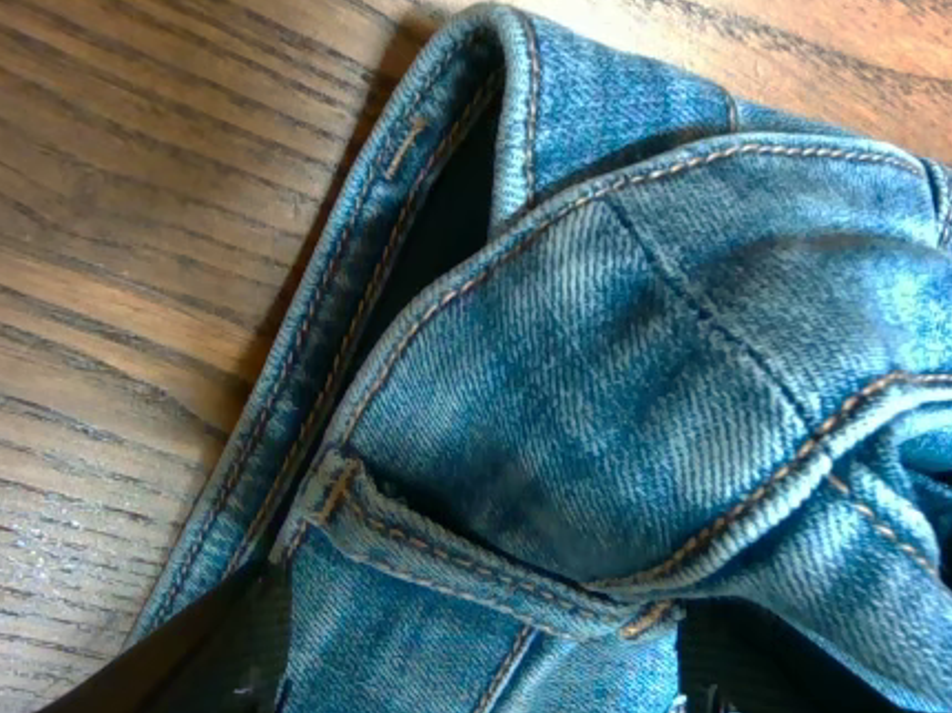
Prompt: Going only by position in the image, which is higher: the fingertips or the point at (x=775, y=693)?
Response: The fingertips.

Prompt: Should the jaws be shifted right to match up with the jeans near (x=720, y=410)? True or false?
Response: True.

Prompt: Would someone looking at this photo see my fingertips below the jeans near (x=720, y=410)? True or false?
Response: True.

